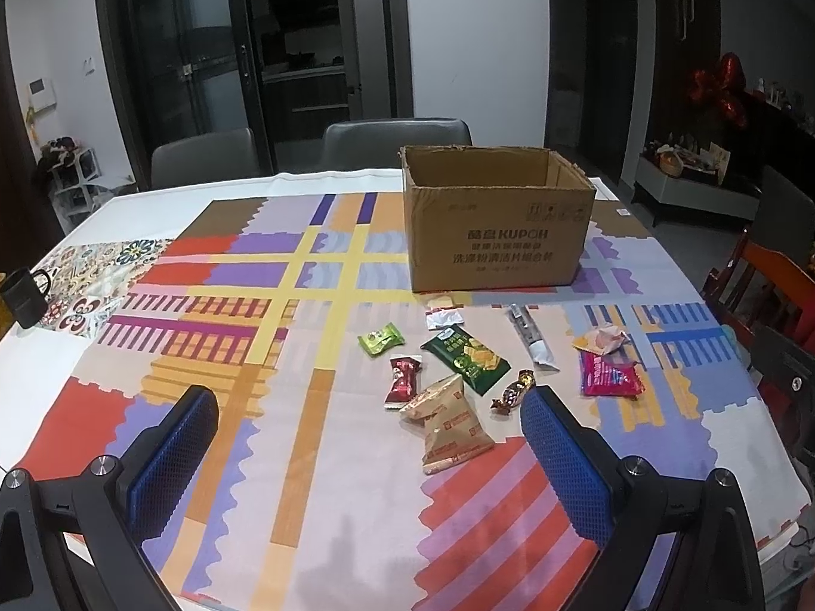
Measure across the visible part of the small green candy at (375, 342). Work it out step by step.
True span ≈ 4.6 cm
Endpoints: (363, 349), (399, 332)
Apparent span = √((399 - 363)² + (349 - 332)²) = 40 px
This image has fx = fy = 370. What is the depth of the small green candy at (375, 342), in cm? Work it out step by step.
Depth = focal length × true span / apparent span = 370 × 4.6 / 40 = 42.5 cm
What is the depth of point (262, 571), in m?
0.222
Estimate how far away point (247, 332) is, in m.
0.450
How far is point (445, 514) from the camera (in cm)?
25.7
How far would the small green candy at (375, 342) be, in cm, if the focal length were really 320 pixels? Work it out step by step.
Depth = focal length × true span / apparent span = 320 × 4.6 / 40 = 36.8 cm
